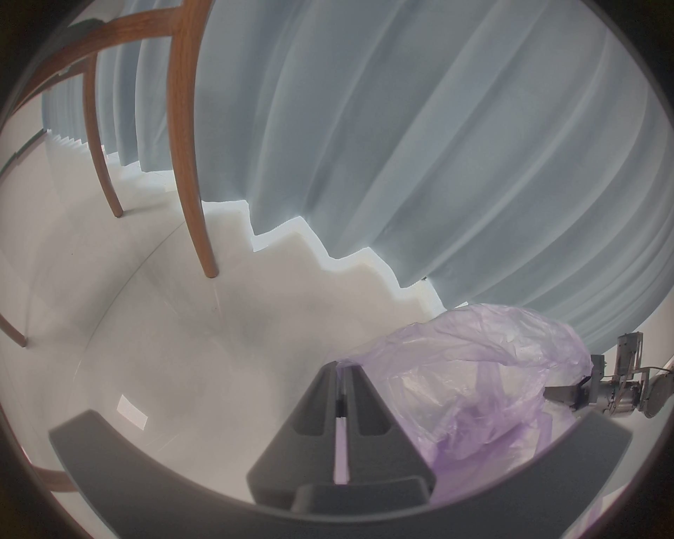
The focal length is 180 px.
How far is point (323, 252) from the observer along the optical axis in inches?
18.18

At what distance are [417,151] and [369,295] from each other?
1.063 feet

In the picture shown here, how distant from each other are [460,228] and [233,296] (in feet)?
1.50

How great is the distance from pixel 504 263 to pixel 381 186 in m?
0.35

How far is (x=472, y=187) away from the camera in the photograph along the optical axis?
27.4 centimetres

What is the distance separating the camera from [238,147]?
0.29 m

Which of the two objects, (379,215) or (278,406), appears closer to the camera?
(278,406)

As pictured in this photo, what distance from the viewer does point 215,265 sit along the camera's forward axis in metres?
0.30

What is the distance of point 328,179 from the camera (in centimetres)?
34.7

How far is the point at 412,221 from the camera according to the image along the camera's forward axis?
0.39 m

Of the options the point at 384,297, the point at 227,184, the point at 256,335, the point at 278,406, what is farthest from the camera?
the point at 384,297

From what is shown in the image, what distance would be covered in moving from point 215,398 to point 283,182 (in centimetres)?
39.3

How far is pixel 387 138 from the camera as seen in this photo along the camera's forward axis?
242 millimetres

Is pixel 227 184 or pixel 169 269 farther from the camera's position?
pixel 227 184

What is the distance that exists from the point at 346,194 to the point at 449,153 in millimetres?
217

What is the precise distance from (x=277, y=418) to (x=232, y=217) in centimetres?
44.6

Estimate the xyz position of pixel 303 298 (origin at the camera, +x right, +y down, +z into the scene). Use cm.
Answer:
(-6.9, 5.9, 37.2)

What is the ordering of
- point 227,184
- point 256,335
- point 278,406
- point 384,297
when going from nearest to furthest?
point 278,406
point 256,335
point 227,184
point 384,297

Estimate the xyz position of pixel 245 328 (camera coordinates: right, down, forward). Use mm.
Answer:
(-161, 102, 294)

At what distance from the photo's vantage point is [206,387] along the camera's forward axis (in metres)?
0.21

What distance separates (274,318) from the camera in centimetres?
32.5

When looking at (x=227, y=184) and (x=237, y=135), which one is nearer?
(x=237, y=135)

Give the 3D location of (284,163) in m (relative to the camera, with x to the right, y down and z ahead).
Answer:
(-0.094, -0.190, 0.290)
